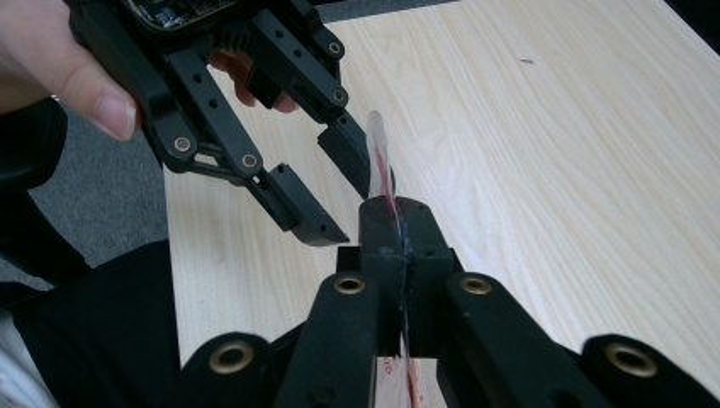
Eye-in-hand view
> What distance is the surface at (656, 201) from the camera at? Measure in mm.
324 mm.
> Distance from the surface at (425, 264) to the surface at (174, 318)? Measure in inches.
12.4 in.
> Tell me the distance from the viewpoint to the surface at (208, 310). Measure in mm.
270 mm.
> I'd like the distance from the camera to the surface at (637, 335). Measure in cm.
27.3 cm.
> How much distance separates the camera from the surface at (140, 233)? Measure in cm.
93.3 cm.
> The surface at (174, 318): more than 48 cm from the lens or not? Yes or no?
No.
